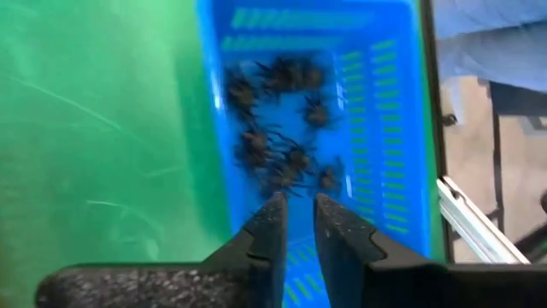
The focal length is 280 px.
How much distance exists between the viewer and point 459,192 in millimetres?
253

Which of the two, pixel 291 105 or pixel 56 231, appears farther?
pixel 291 105

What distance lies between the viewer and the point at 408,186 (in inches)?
6.32

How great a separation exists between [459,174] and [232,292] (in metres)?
1.876

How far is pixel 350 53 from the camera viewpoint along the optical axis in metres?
0.176

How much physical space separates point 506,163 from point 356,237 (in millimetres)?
2249

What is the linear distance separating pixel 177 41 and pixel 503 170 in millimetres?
2230

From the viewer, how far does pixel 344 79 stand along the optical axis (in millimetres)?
187

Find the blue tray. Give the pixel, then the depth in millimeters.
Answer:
(375, 128), 174 millimeters

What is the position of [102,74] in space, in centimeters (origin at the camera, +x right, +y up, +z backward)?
(-8.7, 4.2, -13.8)

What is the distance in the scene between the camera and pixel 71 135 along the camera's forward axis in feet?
0.443

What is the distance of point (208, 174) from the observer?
0.165m

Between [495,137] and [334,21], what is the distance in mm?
2033

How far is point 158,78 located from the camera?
14.9 cm

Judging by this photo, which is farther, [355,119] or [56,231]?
[355,119]

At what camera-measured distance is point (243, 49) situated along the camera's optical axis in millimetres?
151

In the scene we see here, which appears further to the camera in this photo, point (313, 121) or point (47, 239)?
point (313, 121)

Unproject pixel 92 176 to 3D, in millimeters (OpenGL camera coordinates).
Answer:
(-94, -10, -140)
